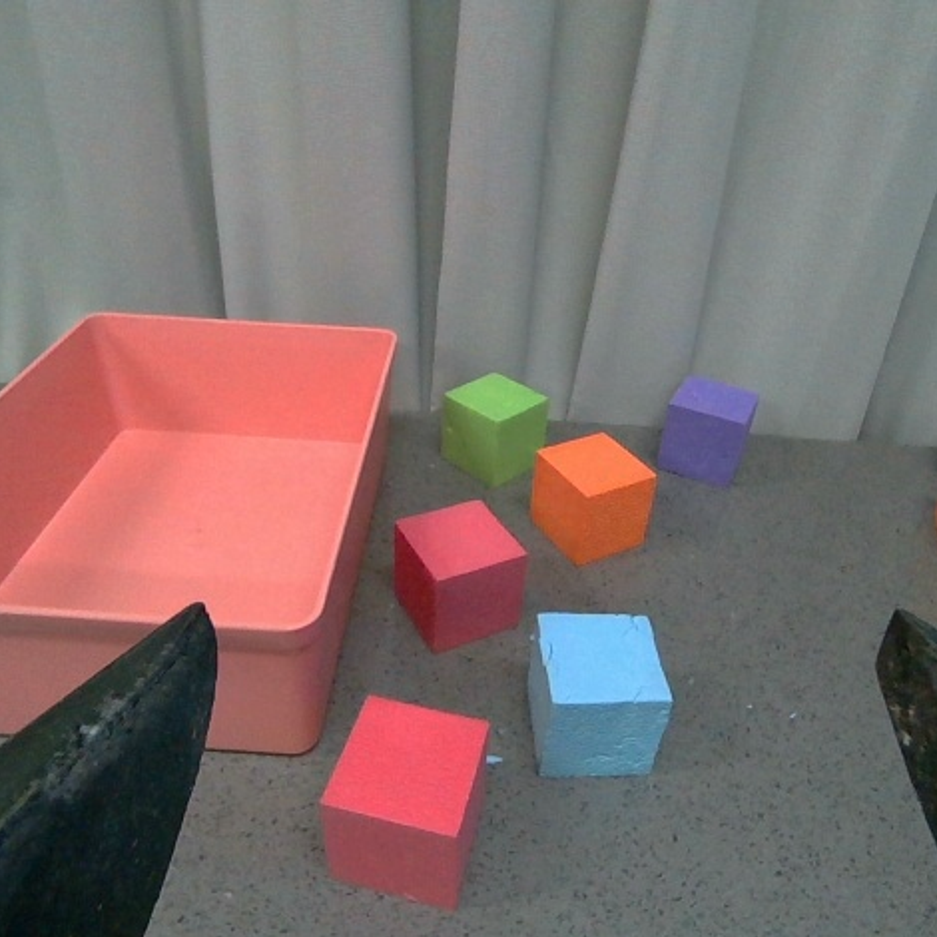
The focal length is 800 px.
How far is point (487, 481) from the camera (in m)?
0.640
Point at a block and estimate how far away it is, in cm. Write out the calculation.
Pixel: (401, 802)
Opposite edges: (380, 889), (425, 707)
Span in pixels = √((425 − 380)² + (889 − 707)²) = 187 px
Real span ≈ 8.1 cm
Distance from the camera = focal length × real span ÷ span in pixels = 800 × 8.1 ÷ 187 = 34.7 cm
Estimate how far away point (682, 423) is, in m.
0.643
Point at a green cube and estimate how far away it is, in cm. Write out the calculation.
Pixel: (495, 417)
Opposite edges: (469, 470), (513, 381)
Span in pixels = √((513 − 469)² + (470 − 381)²) = 99 px
Real span ≈ 8.2 cm
Distance from the camera = focal length × real span ÷ span in pixels = 800 × 8.2 ÷ 99 = 66.3 cm
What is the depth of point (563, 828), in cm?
39.0
